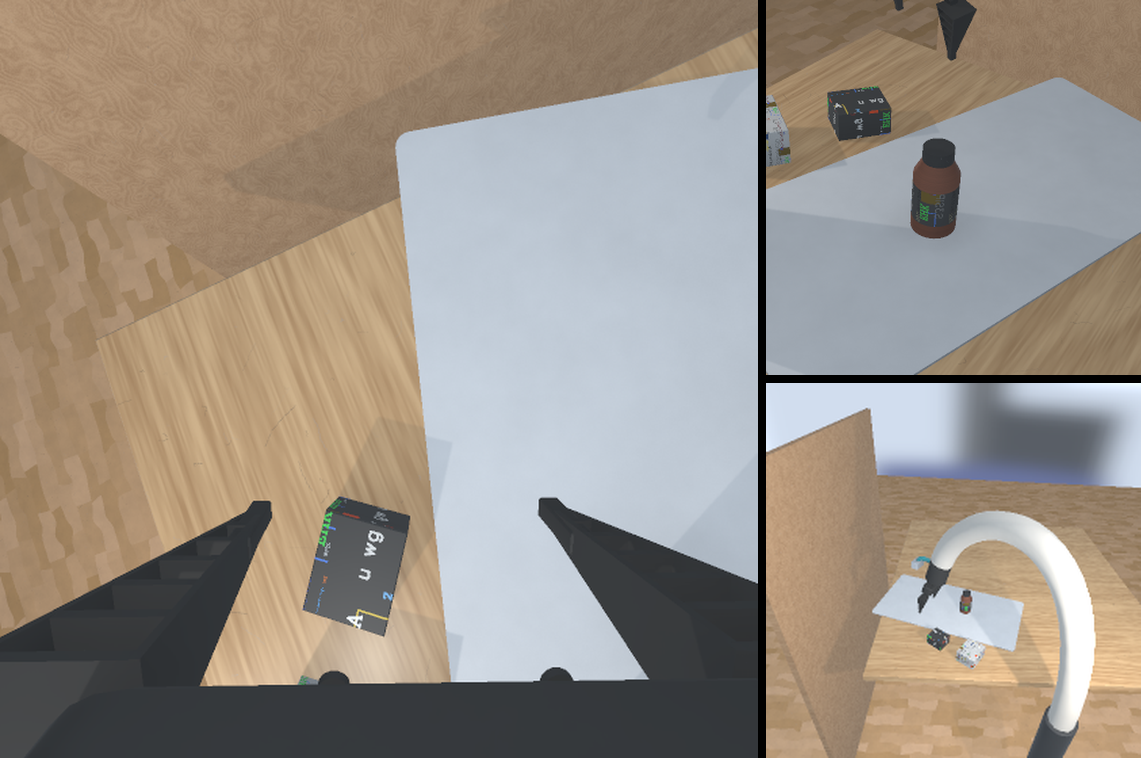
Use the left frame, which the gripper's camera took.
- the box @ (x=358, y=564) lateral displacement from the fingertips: 2.2 centimeters to the left
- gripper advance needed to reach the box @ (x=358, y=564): 7.4 centimeters
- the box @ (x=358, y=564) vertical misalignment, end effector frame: 7.6 centimeters down
